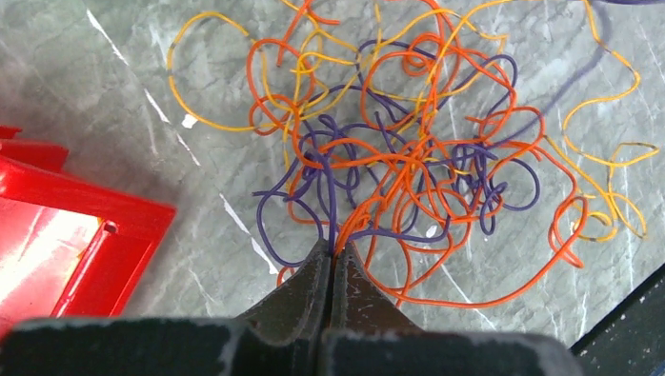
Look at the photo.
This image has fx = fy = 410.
Q: Work out how far pixel x=403, y=108 is from the camera's viewpoint. Measure in centimeters. Use a full sentence.
A: Along the camera's viewing axis, pixel x=403, y=108 is 22.6 cm out.
Q: How far is pixel x=479, y=60 from me, looking through this camera (centimeters)? Use a full sentence.
A: Measured from the camera, pixel x=479, y=60 is 23.6 cm away.
Q: Estimate depth: pixel x=6, y=97. Measure in centimeters. Use a full sentence.
A: The distance between the camera and pixel x=6, y=97 comes out to 18.2 cm.
Q: If you measured straight from pixel x=575, y=273 to pixel x=6, y=97 with a ruler, what would you get (centimeters)? Use a full sentence.
A: From pixel x=575, y=273 to pixel x=6, y=97 it is 32.9 cm.
Q: Find the depth of pixel x=309, y=310. Measure in centimeters. Use a full sentence.
A: The depth of pixel x=309, y=310 is 8.4 cm.
Q: Is the camera closer to pixel x=70, y=149 than to pixel x=575, y=273?
A: Yep.
